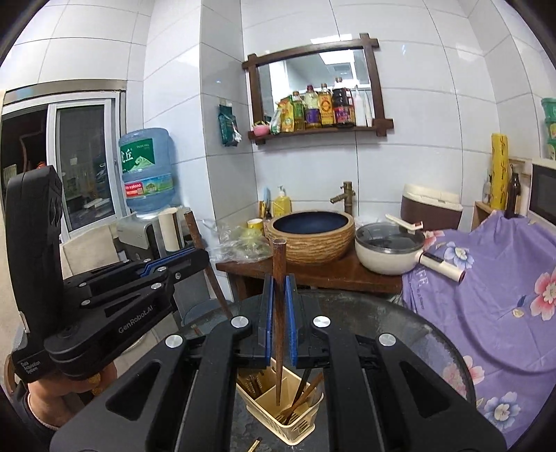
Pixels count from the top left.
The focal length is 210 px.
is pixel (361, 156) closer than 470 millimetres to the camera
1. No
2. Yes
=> 1
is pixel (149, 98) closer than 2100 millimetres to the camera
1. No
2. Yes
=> 2
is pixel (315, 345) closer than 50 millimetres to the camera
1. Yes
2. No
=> 2
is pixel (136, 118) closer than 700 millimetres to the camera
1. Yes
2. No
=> 2
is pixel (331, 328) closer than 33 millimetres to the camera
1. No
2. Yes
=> 1
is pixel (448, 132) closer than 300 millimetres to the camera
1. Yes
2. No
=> 2
